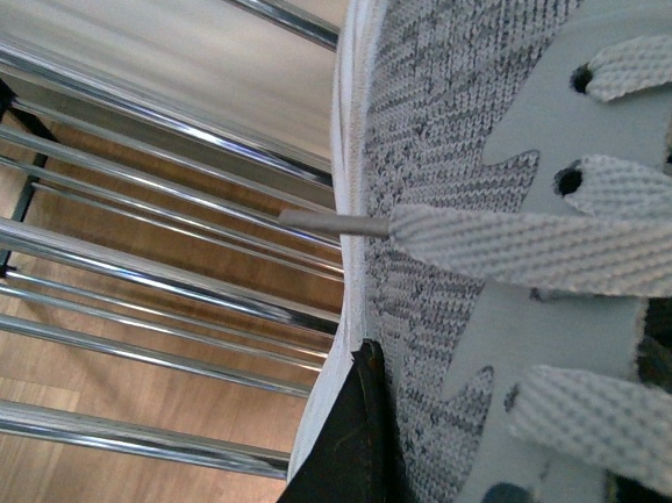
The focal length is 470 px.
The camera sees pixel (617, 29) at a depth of 6 centimetres.
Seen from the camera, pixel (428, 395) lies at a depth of 7 centimetres.
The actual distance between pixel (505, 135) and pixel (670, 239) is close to 3 centimetres.
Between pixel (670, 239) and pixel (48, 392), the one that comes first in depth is pixel (670, 239).
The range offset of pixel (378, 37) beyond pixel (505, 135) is 3 centimetres.
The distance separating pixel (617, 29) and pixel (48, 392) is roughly 71 centimetres.
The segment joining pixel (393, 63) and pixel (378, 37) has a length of 1 centimetre.
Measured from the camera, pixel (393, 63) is 9 centimetres away.
